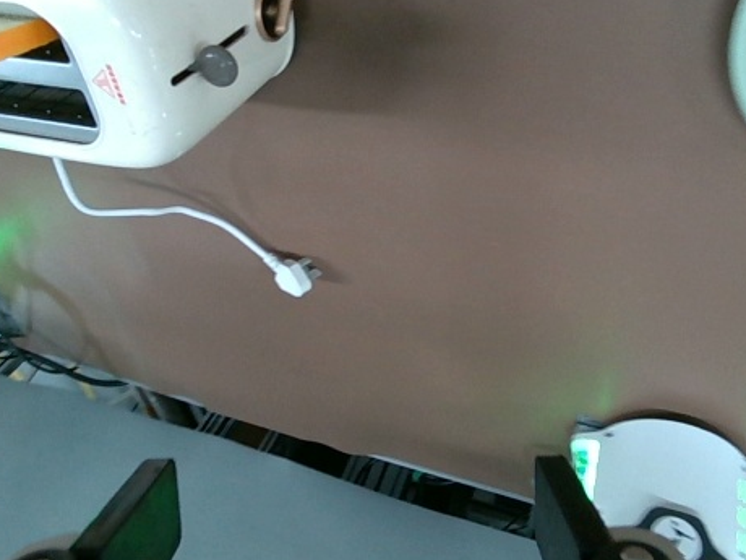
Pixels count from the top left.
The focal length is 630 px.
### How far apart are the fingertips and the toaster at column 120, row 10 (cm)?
27.2

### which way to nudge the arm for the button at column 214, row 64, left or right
left

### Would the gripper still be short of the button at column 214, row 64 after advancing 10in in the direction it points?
No.

